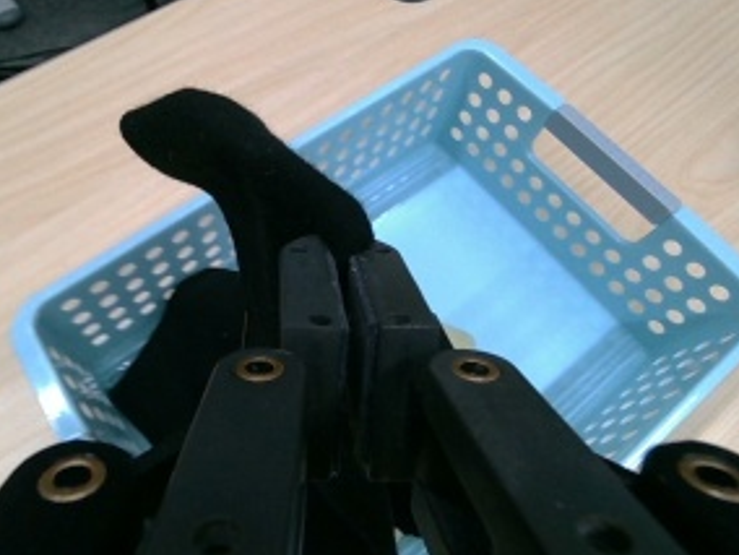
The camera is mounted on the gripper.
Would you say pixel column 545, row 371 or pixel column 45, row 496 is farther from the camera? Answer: Pixel column 545, row 371.
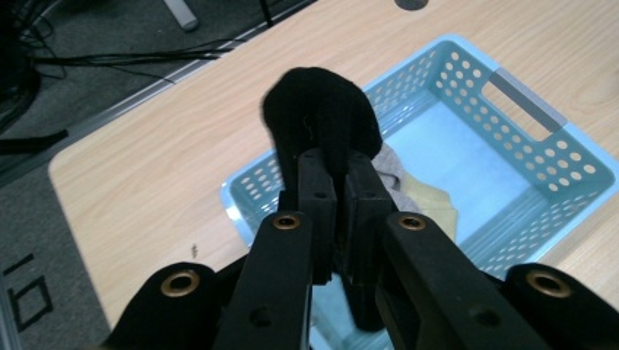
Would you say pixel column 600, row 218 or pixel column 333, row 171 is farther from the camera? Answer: Pixel column 600, row 218.
